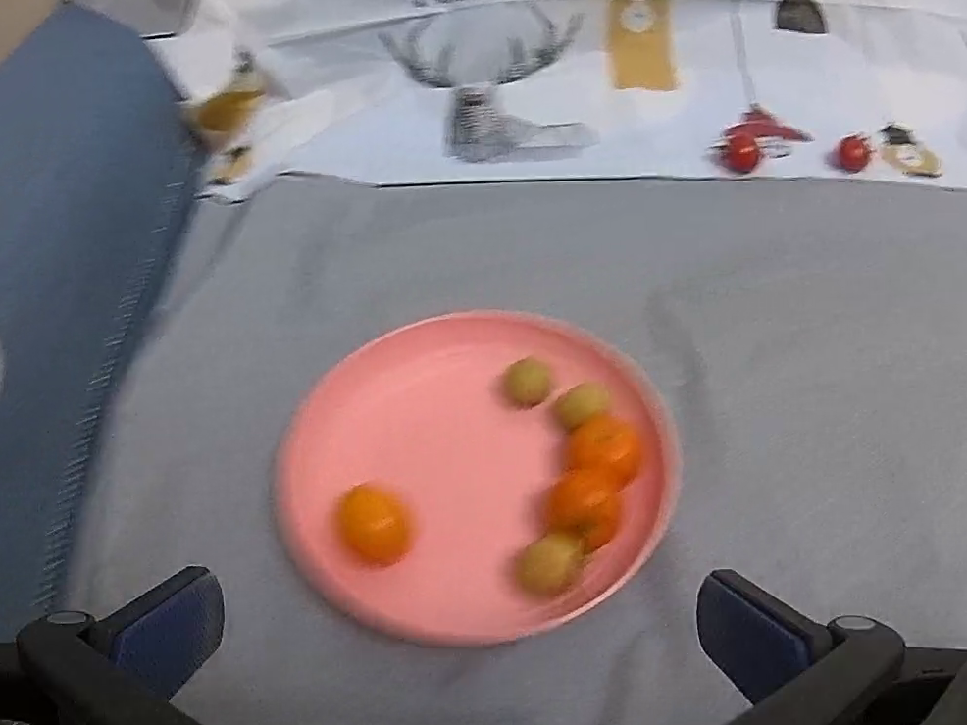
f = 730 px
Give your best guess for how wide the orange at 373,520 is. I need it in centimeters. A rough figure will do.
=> 4
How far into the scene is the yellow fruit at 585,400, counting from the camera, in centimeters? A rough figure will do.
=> 39
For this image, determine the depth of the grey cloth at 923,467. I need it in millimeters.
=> 359
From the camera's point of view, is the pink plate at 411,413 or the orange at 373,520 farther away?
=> pink plate
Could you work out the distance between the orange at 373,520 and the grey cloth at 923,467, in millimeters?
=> 307
